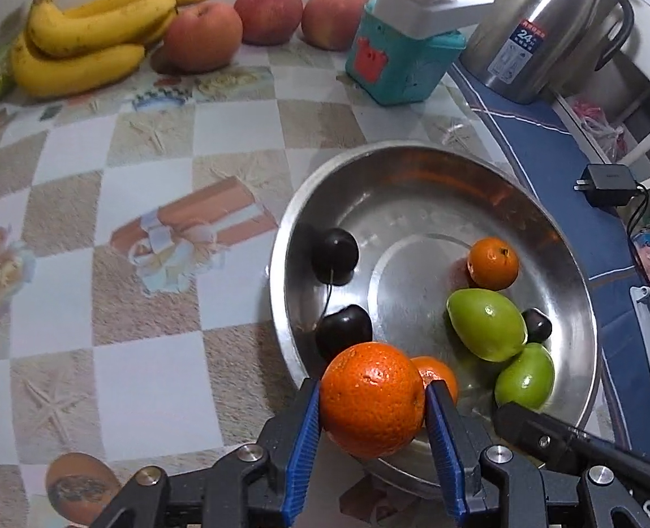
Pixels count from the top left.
Q1. Which is the far one, the spot at (x=124, y=329) or the spot at (x=289, y=155)?
A1. the spot at (x=289, y=155)

Q2. Which is the far one, the spot at (x=452, y=293) or the spot at (x=161, y=511)?
A2. the spot at (x=452, y=293)

Q3. Which is the far one, the spot at (x=521, y=362) or the spot at (x=465, y=68)?
A3. the spot at (x=465, y=68)

Q4. Need depth of the spot at (x=146, y=274) from the camera.
A4. 18.1 cm

Q5. Tell me the distance between the spot at (x=161, y=511) and the spot at (x=146, y=274).
A5. 15.1 cm

Q6. how far apart the spot at (x=465, y=68) and the spot at (x=289, y=155)
A6. 33.2 cm

